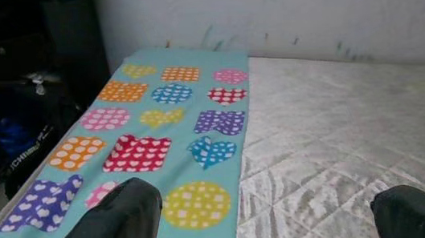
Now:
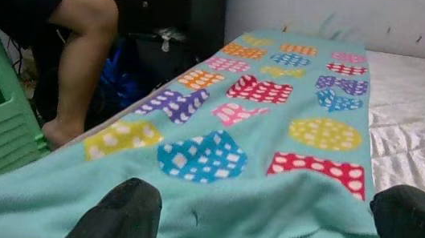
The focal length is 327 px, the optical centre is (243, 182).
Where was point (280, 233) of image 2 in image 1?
out of view
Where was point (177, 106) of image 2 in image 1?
[47, 212]
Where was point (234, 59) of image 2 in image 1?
[114, 107]
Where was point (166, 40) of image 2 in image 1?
[39, 84]
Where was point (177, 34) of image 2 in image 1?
[50, 75]
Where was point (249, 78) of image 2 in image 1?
[126, 138]
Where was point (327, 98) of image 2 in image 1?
[203, 150]
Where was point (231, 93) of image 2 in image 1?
[108, 165]
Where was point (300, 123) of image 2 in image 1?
[174, 196]
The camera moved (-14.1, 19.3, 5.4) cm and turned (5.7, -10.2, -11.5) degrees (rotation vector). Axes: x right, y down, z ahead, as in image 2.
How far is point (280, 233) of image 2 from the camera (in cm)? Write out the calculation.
In image 1: out of view, so can't triangulate
Estimated depth ≈ 34.8 cm
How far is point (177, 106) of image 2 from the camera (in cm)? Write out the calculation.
In image 1: (47, 212)
Lens distortion: small
Without the rotation = (47, 212) rotated by (-5.7, 10.2, 11.5) degrees = (113, 210)
Disparity in y = 210 - 106 = 104 px
Pixels from centre = 210 - 182 = 28 px
Depth = (focal length · move down - pixels from centre · move ahead) / disparity = (327 · 19.3 - 28 · 5.4) / 104 = (6311.1 - 151.2) / 104 = 6159.9 / 104 = 59.2 cm
